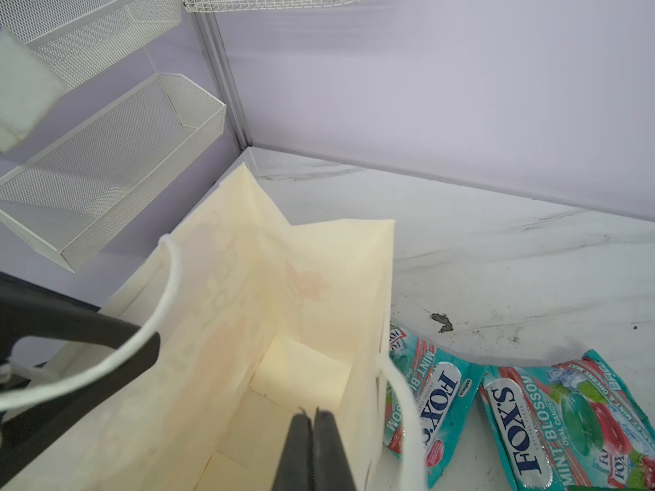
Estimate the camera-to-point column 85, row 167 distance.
Somewhere near 469 mm.
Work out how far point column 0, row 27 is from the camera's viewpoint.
Close to 89 mm.
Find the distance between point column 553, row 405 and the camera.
338 mm.
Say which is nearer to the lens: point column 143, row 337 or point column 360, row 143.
Point column 143, row 337, by the look of it.
